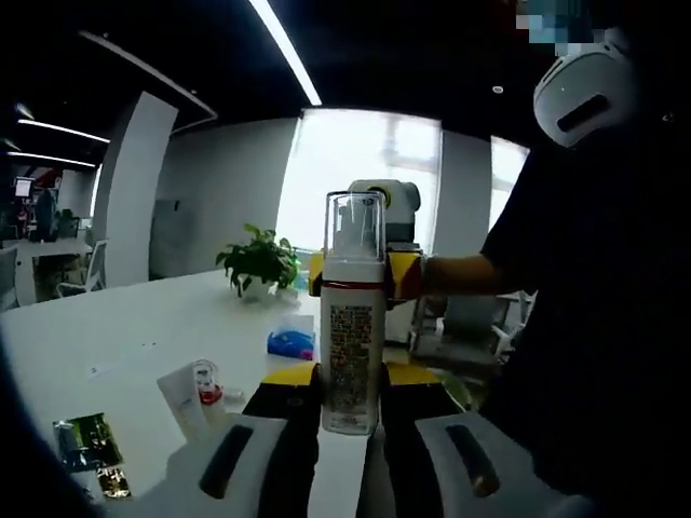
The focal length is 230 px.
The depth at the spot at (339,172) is 8.1 feet.
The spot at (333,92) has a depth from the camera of 7.4 feet.
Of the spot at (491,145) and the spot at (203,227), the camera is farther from the spot at (203,227).
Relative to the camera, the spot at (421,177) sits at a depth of 7.8 feet.
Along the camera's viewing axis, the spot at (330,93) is 7.5 feet out.
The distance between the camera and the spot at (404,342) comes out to 8.1 feet.
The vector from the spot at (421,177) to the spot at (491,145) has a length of 3.7 feet.
